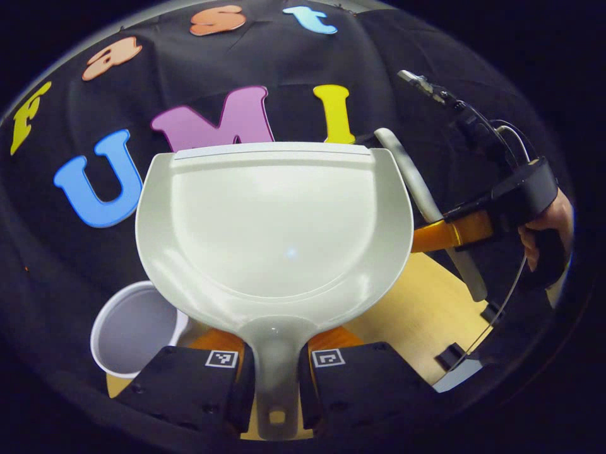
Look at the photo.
**Question:** Checking: how far is the dustpan at [273, 232] from my camera right now, in centimetres?
**Answer:** 13.1 centimeters.

**Question:** Checking: how far is the point at [326, 171] from my camera right now, in centimetres?
**Answer:** 13.8 centimeters.

**Question:** Checking: how far is the point at [237, 222] from my camera right now, in centimetres?
**Answer:** 12.8 centimeters.

**Question:** Checking: how far is the point at [262, 158] from my camera right now, in centimetres?
**Answer:** 12.9 centimeters.

**Question:** Checking: how far is the point at [175, 238] from my camera right now, in centimetres?
**Answer:** 11.6 centimeters.

